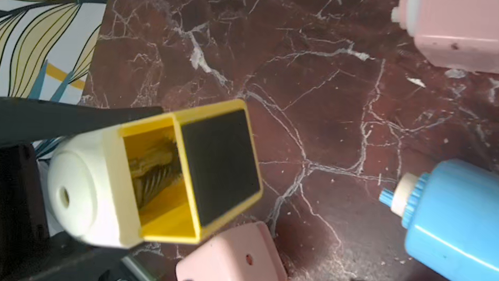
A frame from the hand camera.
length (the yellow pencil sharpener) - 9.3 centimeters
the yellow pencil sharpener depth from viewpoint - 17.5 centimeters
